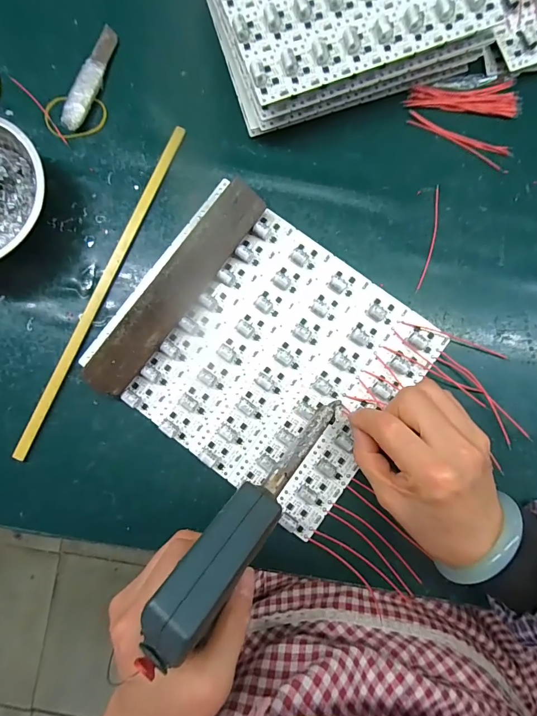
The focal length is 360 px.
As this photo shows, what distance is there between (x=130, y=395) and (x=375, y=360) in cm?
20.4

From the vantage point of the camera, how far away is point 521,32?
306 millimetres

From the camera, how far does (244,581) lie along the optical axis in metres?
0.229

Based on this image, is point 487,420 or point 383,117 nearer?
point 487,420

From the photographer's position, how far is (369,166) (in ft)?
1.043

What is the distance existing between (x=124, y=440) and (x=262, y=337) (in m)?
0.144

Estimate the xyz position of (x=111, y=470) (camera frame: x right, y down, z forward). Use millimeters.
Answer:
(-131, 94, 301)

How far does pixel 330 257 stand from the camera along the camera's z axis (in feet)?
1.011

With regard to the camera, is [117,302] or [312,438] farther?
[117,302]

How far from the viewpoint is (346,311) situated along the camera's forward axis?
0.303 meters

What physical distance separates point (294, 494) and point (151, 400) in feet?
0.459

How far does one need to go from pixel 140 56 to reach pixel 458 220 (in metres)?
0.327

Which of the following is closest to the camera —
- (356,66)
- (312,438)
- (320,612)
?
(312,438)

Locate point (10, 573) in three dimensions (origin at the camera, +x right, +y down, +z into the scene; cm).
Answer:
(-71.2, 59.5, 99.0)

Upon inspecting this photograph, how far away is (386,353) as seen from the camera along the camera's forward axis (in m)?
0.298

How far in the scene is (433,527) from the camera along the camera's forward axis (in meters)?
0.221

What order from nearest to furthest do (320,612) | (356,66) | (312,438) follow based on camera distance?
(312,438) < (356,66) < (320,612)

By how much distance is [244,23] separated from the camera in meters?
0.281

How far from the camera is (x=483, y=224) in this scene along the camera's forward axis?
0.311 metres

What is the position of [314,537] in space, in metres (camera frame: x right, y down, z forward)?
(0.036, 0.142, 0.284)

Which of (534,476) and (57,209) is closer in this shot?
(534,476)

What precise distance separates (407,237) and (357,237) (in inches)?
1.69

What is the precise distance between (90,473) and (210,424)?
10.9cm
